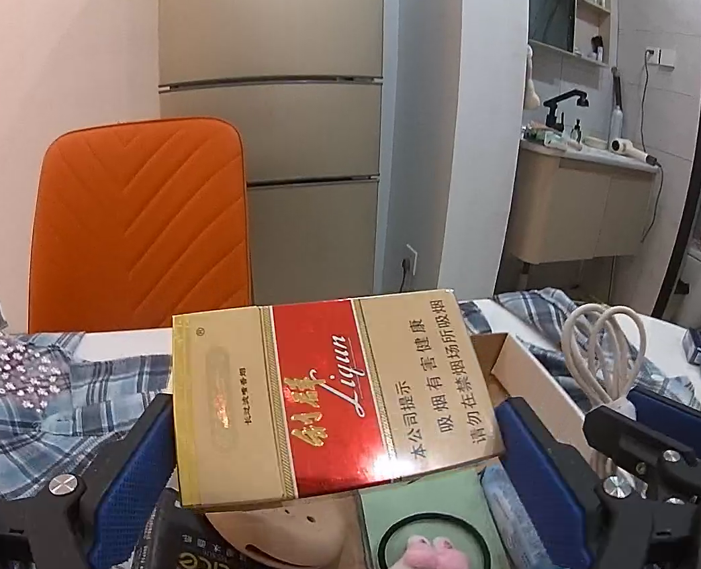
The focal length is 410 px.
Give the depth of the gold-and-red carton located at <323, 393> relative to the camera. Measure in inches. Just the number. 4.2
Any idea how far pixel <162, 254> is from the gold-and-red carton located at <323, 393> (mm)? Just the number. 474
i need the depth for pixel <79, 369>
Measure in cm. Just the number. 27.7
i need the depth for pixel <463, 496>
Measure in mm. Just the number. 202
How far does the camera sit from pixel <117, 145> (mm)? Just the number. 478
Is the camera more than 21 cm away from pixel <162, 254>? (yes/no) Yes
